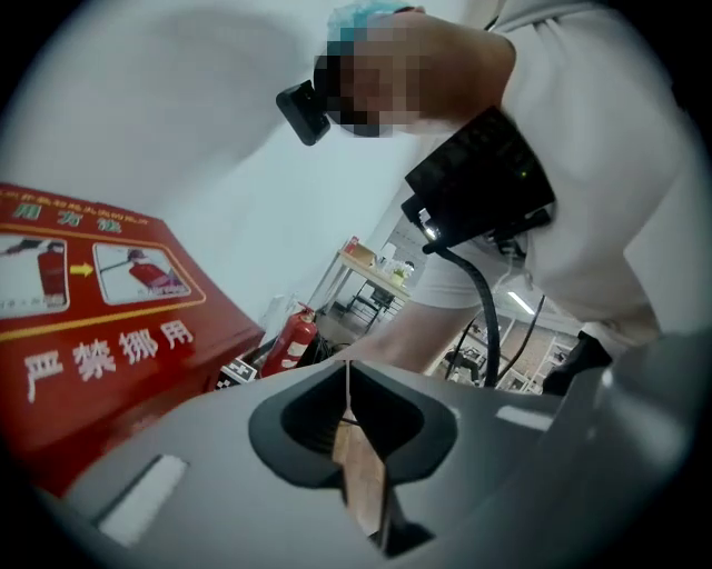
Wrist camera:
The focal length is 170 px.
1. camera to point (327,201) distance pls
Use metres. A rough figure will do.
approximately 0.58 m
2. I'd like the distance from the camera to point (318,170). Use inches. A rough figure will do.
approximately 16 in
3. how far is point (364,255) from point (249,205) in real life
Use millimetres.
approximately 1027 mm
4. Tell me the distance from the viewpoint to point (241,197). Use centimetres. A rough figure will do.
approximately 25 cm
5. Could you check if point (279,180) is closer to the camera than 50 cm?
yes
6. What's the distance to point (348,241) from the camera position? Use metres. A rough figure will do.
approximately 1.23 m
